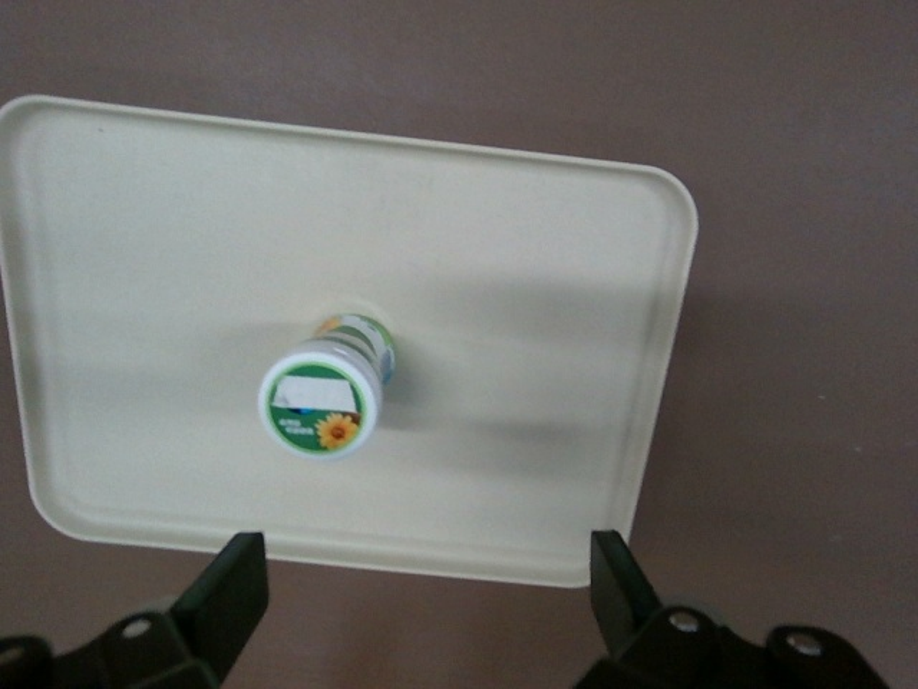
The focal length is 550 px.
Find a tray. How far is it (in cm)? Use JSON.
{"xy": [545, 286], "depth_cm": 32.0}
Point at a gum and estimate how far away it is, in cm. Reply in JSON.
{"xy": [319, 405], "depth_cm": 25.1}
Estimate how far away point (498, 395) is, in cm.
33.9
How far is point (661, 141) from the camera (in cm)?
29.9
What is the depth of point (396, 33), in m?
0.28
